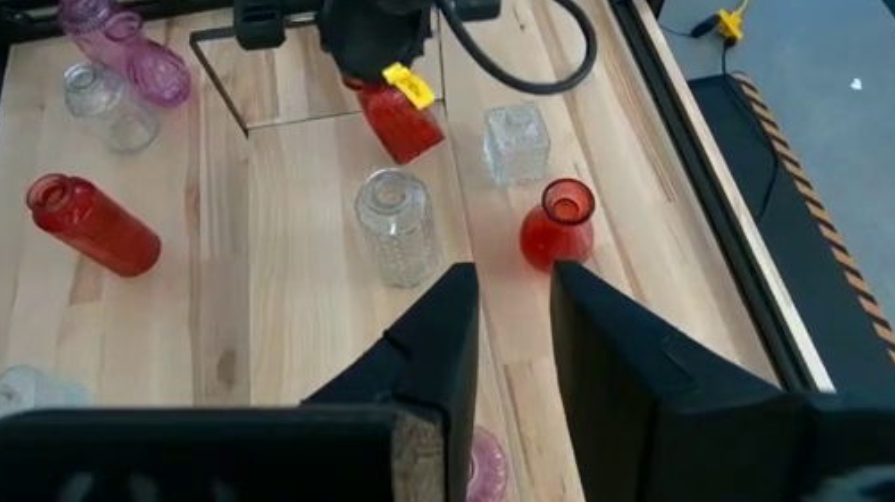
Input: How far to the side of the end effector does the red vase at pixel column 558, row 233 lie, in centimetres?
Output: 7.1 cm to the right.
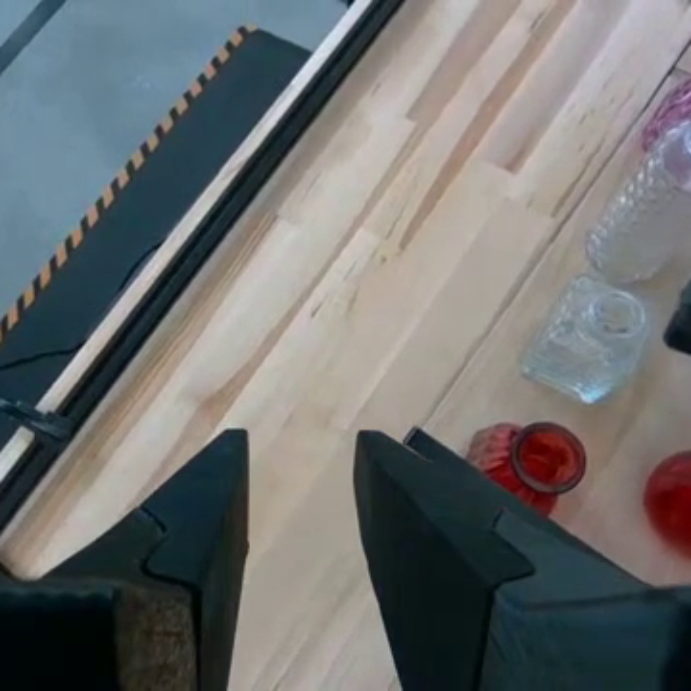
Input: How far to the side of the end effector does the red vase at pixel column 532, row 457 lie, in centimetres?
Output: 14.9 cm to the right.
